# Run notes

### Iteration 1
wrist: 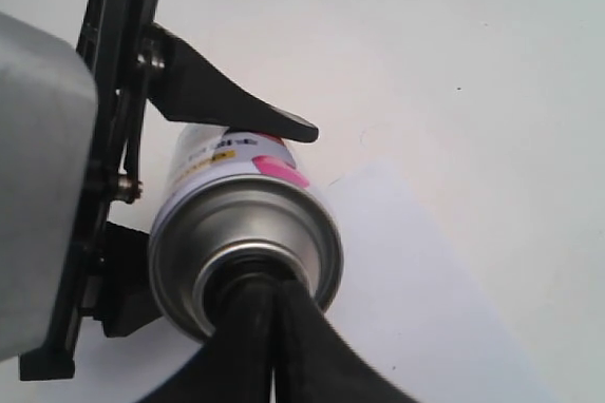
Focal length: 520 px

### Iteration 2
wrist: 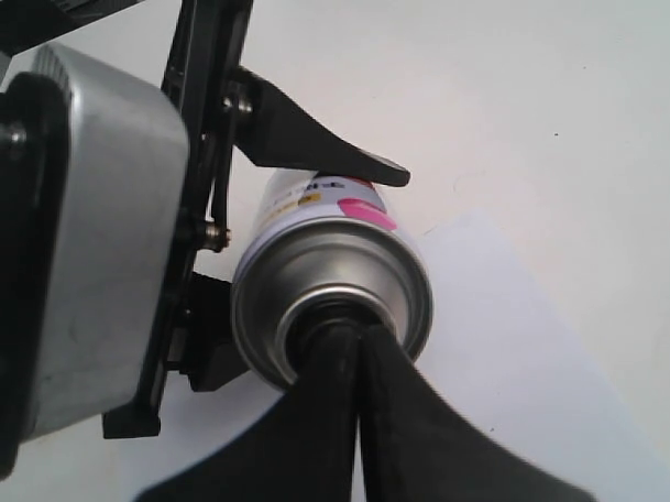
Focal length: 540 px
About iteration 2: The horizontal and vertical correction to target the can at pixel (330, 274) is 0.7cm left and 1.5cm up.
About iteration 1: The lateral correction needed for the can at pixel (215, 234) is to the left.
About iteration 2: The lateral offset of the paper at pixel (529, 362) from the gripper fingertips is 8.1cm right.
